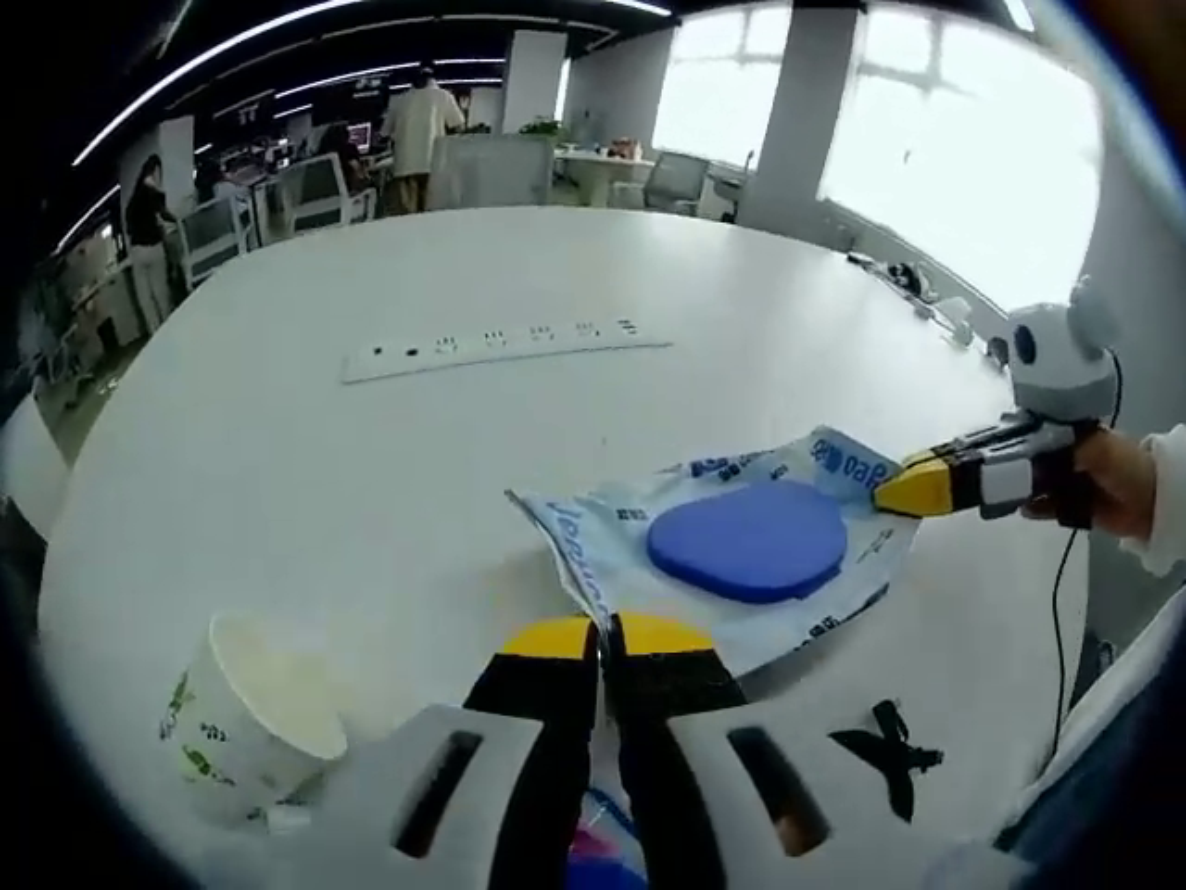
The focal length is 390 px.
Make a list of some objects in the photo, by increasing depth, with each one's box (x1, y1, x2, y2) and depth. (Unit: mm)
- white power strip: [341, 319, 671, 384]; 281 mm
- office chair: [428, 135, 554, 210]; 1122 mm
- office chair: [608, 152, 710, 217]; 2378 mm
- green potted plant: [519, 119, 567, 145]; 2611 mm

